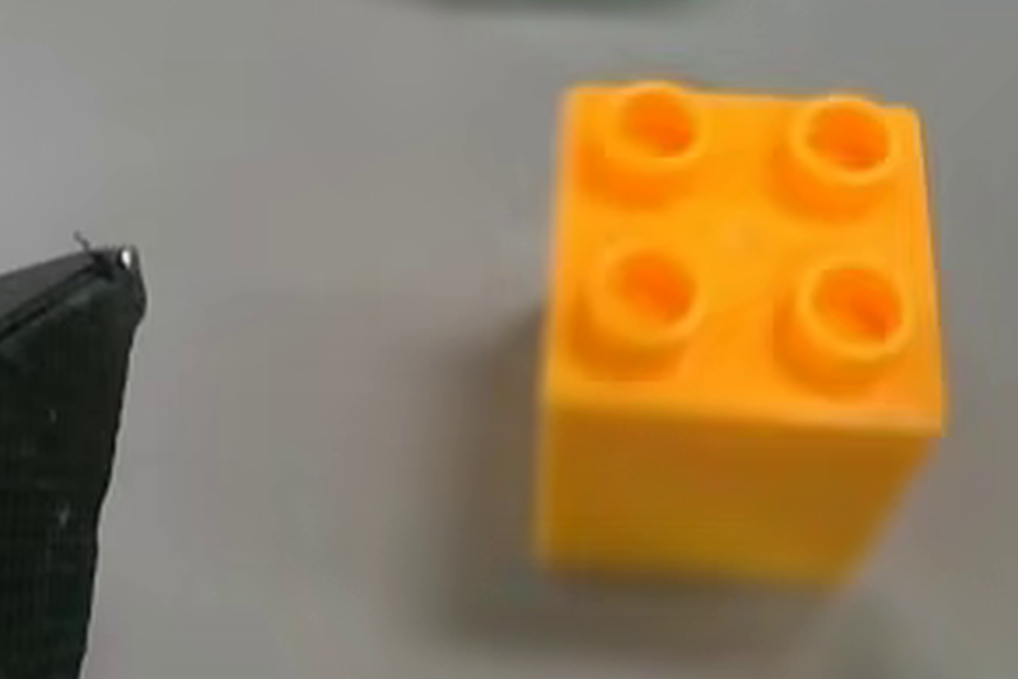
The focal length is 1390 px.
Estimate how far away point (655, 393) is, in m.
0.105
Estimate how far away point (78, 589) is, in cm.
8.6
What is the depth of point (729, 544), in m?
0.120
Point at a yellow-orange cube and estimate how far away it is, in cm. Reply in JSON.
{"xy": [746, 351], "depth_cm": 10.7}
